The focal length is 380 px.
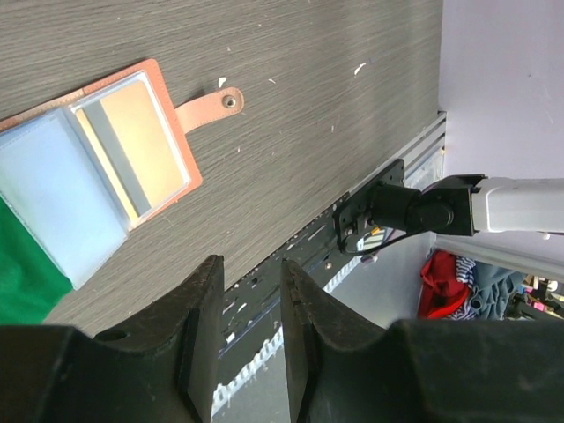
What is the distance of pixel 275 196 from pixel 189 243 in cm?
11.8

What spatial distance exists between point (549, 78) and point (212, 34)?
0.590m

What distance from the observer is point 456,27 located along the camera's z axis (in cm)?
67.1

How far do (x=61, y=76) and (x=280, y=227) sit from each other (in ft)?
0.874

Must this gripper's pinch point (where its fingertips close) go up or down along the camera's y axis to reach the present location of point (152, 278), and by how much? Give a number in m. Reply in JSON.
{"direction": "down", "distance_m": 0.036}

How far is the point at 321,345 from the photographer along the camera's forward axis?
0.200 feet

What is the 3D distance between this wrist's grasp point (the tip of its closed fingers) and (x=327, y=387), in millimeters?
96

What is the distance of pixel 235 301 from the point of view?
0.394 metres

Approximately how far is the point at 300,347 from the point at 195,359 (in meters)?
0.022

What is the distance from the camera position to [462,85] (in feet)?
2.348

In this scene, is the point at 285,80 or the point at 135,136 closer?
the point at 135,136

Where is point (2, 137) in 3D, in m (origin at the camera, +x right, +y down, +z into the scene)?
(-0.152, -0.041, 0.195)

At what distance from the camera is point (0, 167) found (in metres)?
0.185

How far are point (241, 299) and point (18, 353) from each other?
1.247 ft

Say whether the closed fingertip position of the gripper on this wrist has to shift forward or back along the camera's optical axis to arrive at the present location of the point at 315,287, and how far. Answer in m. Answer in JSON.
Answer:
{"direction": "back", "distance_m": 0.044}

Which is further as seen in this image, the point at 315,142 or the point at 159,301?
the point at 315,142

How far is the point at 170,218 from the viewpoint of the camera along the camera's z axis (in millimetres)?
308

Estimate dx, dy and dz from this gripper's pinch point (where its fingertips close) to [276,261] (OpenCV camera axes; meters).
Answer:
(0.005, 0.038, 0.286)

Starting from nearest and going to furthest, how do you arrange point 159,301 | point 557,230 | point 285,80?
point 159,301 < point 285,80 < point 557,230

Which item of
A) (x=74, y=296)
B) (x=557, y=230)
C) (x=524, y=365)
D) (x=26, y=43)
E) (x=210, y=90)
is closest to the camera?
(x=524, y=365)

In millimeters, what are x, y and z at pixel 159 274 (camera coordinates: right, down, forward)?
(-102, 53, 311)

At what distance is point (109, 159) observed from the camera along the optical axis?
0.246 metres

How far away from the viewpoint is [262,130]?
1.221 feet

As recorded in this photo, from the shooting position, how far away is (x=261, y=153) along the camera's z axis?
37.8cm

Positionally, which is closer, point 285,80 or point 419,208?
point 285,80

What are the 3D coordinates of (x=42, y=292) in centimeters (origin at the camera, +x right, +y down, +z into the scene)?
(-14.1, 4.8, 21.3)

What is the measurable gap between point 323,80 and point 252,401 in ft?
1.266
